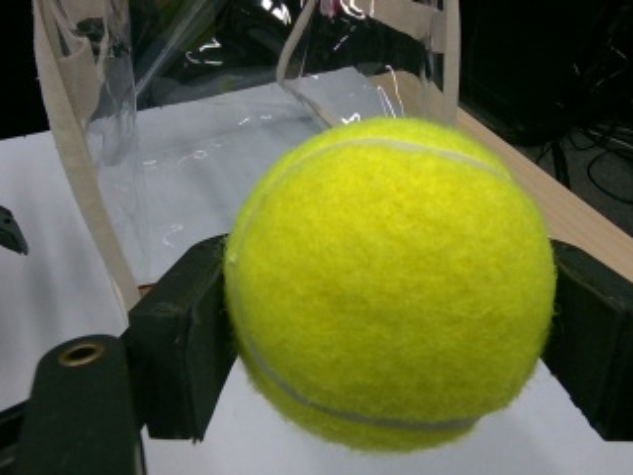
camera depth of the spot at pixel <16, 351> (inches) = 11
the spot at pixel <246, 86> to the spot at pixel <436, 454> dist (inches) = 16
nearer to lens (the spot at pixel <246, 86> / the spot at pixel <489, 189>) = spot at pixel <489, 189>
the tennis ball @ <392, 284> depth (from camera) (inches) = 2
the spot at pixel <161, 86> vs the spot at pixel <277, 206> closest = spot at pixel <277, 206>
